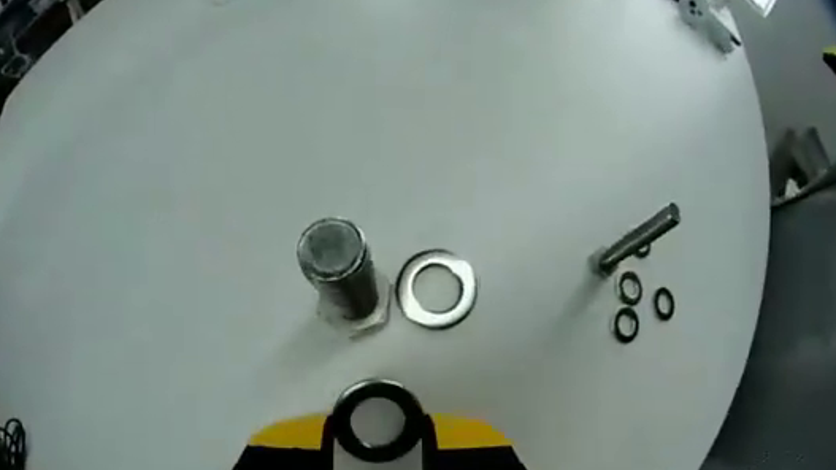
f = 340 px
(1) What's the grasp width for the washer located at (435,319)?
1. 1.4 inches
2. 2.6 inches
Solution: 1. 1.4 inches
